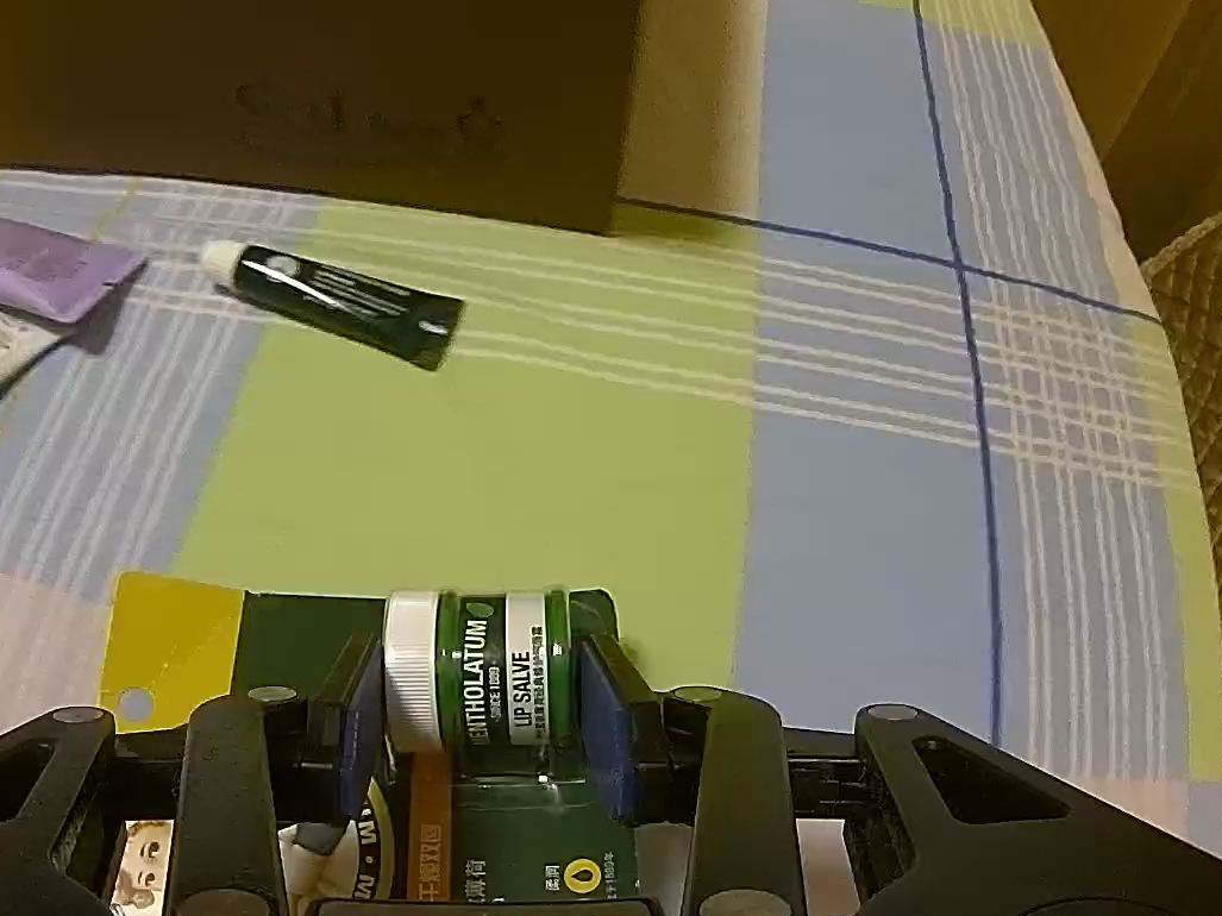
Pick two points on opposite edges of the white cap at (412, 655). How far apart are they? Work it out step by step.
Physical size ≈ 2.7 cm
Opposite edges: (410, 591), (415, 752)
Apparent size = √((415 − 410)² + (752 − 591)²) = 161 px
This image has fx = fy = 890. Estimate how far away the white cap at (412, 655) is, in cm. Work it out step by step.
Distance from the camera = focal length × physical size / apparent size = 890 × 2.7 / 161 = 14.9 cm
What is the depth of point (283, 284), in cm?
25.9
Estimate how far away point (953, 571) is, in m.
0.22
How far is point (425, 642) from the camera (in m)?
0.14
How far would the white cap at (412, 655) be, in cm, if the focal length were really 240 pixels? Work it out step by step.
Distance from the camera = focal length × physical size / apparent size = 240 × 2.7 / 161 = 4.0 cm
